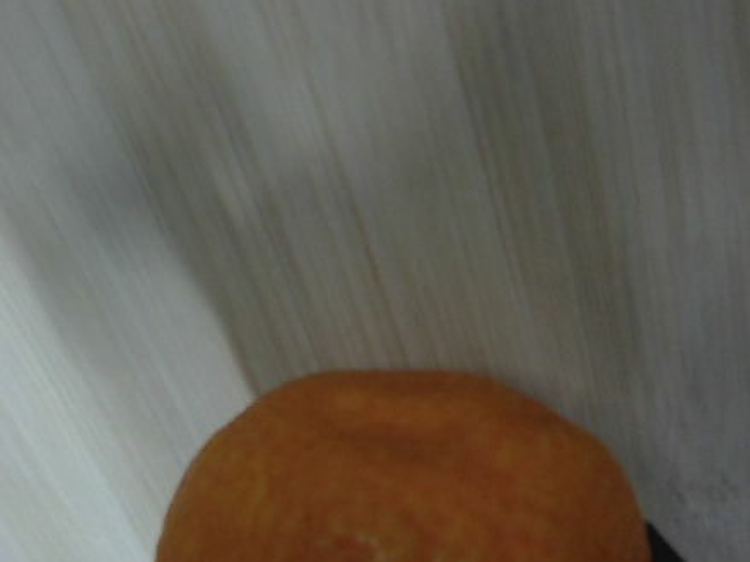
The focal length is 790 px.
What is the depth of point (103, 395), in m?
0.165
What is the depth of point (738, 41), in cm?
11.4
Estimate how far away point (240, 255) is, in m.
0.144
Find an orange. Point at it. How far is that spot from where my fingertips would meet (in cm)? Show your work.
Where the fingertips would meet: at (366, 545), depth ≈ 16.0 cm
Orange: at (378, 518), depth ≈ 10.8 cm
Forward = object depth - fingertip depth = 10.8 - 16.0 = -5.2 cm
Right of the fingertips ≈ -0.2 cm
Down from the fingertips ≈ -2.2 cm
Straight-line distance = √(forward² + right² + down²) = √((-5.2)² + (-0.2)² + (-2.2)²) = 5.6 cm
